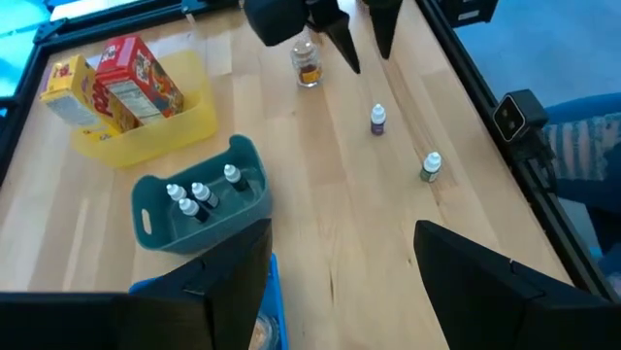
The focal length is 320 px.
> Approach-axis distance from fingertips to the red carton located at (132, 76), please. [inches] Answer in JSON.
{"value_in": 12.0}
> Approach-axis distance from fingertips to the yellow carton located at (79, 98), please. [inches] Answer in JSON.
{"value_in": 11.6}
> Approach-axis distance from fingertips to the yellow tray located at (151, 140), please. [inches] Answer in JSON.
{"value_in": 12.7}
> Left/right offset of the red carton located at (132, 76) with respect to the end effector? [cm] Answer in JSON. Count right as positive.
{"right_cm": -23.4}
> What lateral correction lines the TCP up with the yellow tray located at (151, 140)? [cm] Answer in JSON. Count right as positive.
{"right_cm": -23.2}
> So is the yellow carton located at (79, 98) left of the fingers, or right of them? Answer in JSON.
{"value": "left"}
